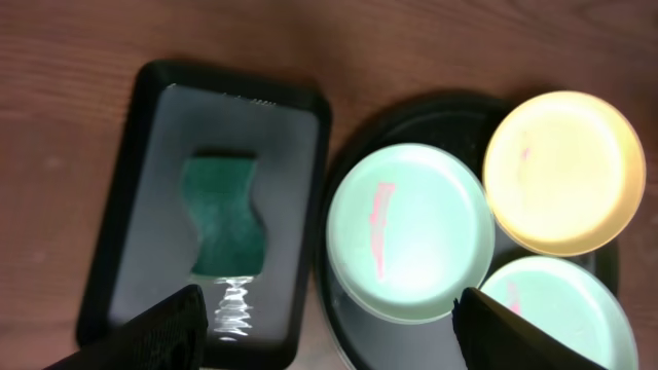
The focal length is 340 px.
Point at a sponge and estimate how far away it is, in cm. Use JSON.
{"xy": [218, 176], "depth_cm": 31.6}
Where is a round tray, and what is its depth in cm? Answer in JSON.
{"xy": [448, 121], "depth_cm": 39.5}
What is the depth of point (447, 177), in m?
0.379
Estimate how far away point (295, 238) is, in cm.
35.1
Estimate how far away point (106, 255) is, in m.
0.295
